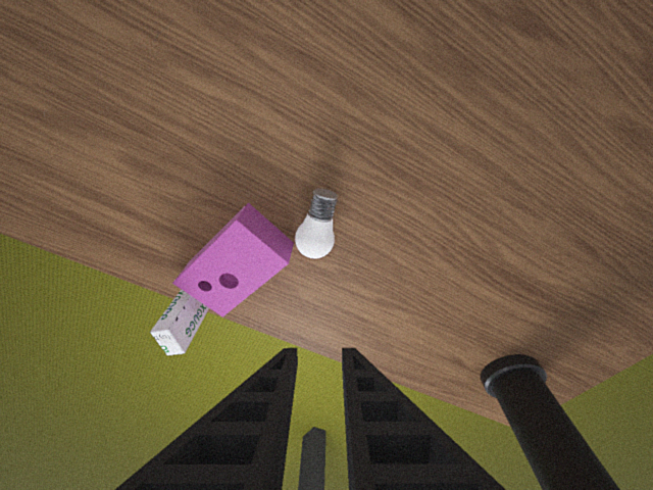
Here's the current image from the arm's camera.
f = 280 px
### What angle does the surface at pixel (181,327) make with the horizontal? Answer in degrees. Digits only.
90

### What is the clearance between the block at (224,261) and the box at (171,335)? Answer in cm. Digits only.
1.8

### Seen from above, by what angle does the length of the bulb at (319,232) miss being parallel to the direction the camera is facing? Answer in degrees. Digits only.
11

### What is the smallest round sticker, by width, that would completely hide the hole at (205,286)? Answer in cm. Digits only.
1.6

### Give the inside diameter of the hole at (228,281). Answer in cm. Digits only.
2.2

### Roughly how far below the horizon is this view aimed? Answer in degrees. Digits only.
59

